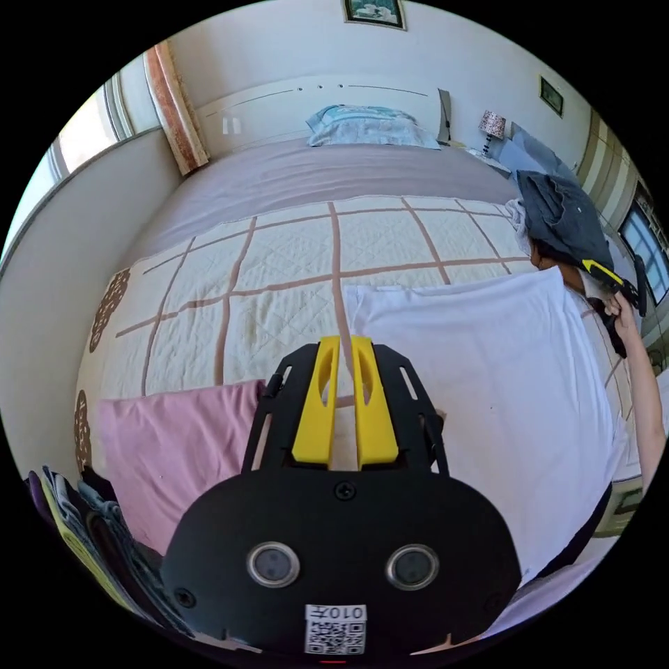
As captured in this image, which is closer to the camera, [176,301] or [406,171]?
[176,301]

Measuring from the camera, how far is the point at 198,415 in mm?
136

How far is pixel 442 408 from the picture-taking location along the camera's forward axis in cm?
21.2

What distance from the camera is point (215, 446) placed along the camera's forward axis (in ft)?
0.420

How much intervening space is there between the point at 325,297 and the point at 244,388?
0.190 meters

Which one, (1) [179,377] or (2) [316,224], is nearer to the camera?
(1) [179,377]

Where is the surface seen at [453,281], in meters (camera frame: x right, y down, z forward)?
(0.203, -0.103, 0.295)

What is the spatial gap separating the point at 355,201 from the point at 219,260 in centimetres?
35.6

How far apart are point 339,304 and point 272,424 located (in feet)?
0.761

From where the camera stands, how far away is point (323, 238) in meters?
0.355

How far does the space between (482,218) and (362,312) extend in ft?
1.660

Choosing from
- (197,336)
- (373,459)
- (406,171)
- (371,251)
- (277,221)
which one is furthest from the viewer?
(406,171)

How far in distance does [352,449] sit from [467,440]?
14.5cm

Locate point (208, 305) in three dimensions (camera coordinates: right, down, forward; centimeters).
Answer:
(-22.9, -6.4, 30.4)

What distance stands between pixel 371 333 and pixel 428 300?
0.110m

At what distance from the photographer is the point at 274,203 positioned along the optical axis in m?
0.445

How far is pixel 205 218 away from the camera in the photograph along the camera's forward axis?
1.536 ft

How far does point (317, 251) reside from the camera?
0.339 m

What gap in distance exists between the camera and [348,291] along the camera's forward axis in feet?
0.960

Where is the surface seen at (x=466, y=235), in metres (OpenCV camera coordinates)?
(0.303, -0.244, 0.356)

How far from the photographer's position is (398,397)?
0.264 ft

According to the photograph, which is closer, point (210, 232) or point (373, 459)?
point (373, 459)

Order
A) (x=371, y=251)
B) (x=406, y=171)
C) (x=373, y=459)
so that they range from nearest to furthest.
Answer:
(x=373, y=459)
(x=371, y=251)
(x=406, y=171)
